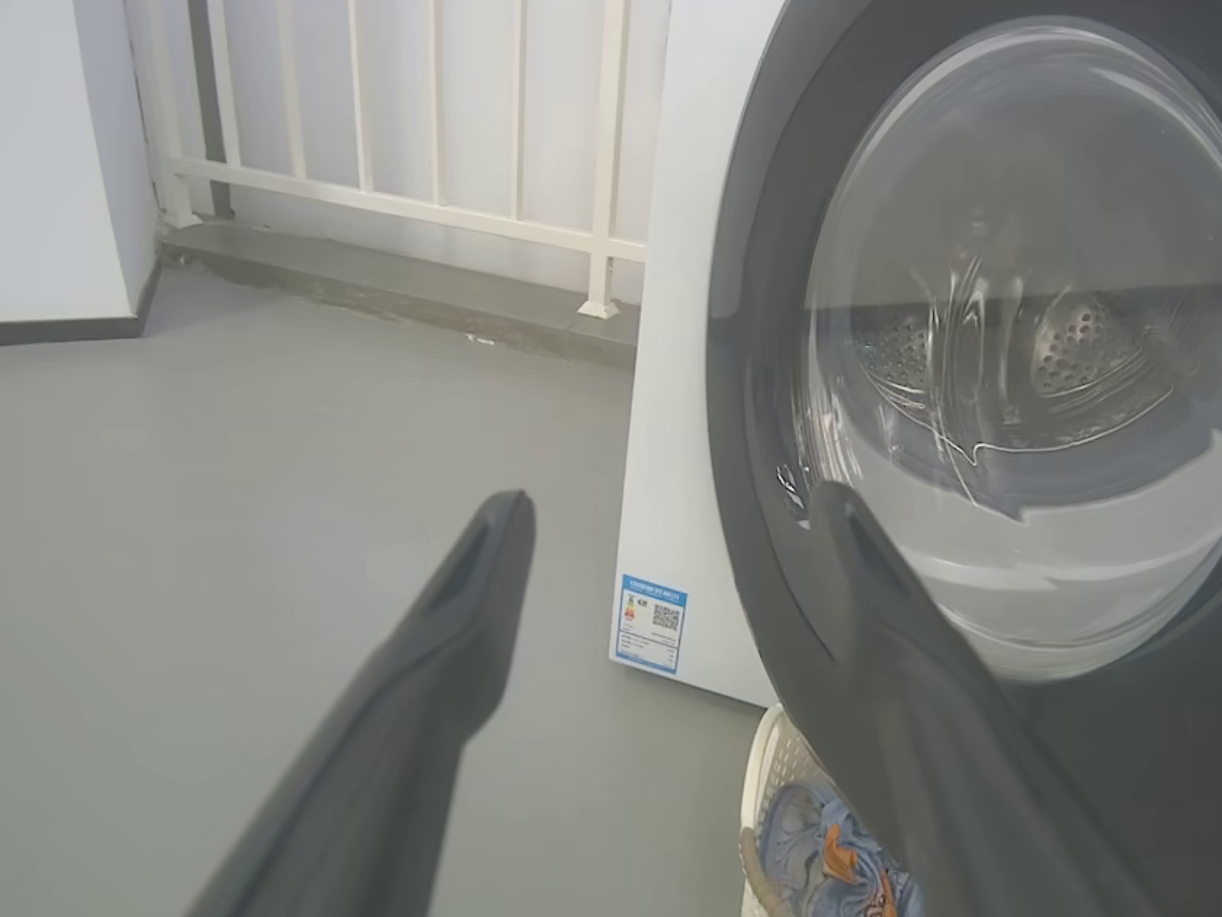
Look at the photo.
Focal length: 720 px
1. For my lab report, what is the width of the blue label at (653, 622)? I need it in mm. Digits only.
72
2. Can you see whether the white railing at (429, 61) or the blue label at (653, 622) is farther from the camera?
white railing
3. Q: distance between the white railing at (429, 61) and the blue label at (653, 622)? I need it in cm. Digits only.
131.7
